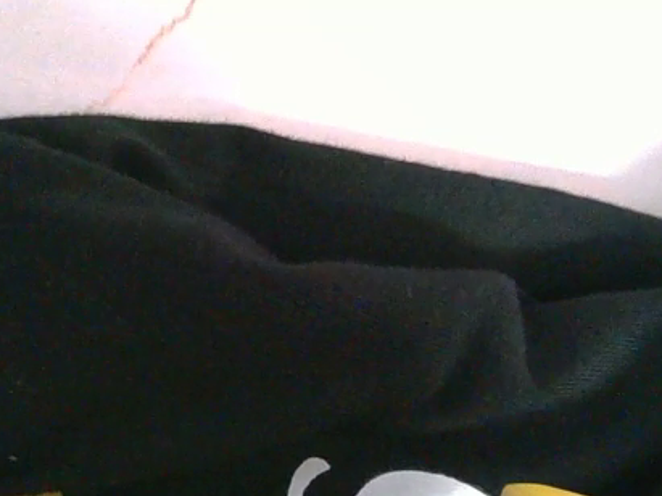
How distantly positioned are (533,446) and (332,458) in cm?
4.3

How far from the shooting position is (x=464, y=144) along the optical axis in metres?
0.135

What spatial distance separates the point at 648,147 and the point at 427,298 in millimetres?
90

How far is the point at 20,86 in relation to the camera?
9.0cm

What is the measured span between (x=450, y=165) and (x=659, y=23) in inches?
2.99

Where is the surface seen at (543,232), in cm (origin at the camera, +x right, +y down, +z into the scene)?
(4.6, -0.3, 14.3)

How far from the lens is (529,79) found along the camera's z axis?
0.473 ft

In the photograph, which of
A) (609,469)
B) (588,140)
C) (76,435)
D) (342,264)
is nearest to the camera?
(76,435)

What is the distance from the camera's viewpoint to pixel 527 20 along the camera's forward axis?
0.469 feet

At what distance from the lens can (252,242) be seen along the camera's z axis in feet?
0.352

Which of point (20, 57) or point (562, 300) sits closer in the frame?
point (20, 57)

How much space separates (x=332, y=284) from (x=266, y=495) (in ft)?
0.122

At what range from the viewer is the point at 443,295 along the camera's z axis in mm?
115

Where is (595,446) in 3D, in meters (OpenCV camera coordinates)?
(0.054, 0.041, 0.133)

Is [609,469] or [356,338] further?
[609,469]

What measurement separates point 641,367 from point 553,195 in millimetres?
42

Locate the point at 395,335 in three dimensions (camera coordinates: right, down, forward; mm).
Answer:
(11, 15, 107)

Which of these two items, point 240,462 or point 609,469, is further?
point 609,469

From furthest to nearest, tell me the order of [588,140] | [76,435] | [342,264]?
1. [588,140]
2. [342,264]
3. [76,435]

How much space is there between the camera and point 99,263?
0.085 meters

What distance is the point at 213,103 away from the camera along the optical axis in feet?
0.349

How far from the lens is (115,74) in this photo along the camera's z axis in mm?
97
